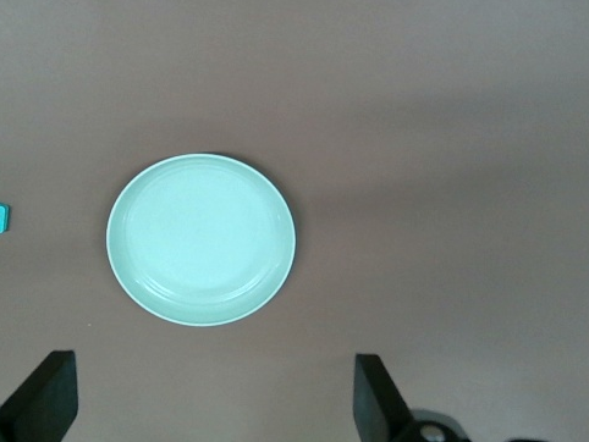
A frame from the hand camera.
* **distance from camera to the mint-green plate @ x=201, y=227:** 52 centimetres
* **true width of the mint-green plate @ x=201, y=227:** 20 centimetres
